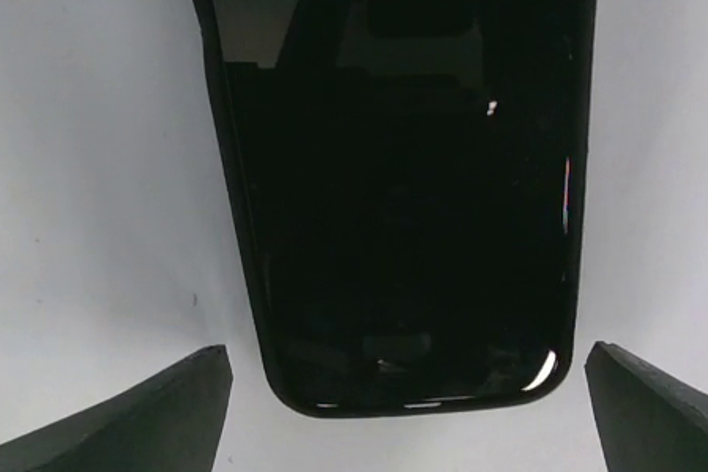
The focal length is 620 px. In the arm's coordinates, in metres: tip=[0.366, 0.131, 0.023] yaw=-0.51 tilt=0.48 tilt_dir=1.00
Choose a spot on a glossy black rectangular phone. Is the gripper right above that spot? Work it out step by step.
Glossy black rectangular phone: pixel (399, 67)
Going straight down, the gripper lands at: (409, 356)
Offset right in the image ≈ -0.001 m
Offset up in the image ≈ 0.067 m
Image right, in the arm's axes = (cos(yaw), sin(yaw)) = (cos(-0.51), sin(-0.51)) = (0.873, -0.488)
Image up, in the arm's axes = (-sin(yaw), cos(yaw)) = (0.488, 0.873)
Move = offset right · image right + offset up · image up = -0.001 · (0.873, -0.488) + 0.067 · (0.488, 0.873) = (0.032, 0.059) m
Target = tip + move = (0.366, 0.131) + (0.032, 0.059) = (0.398, 0.190) m
Distance to move = √(0.032² + 0.059²) = 0.067 m
Lined up (within 0.02 m)? 0.067 ≥ 0.02, so no
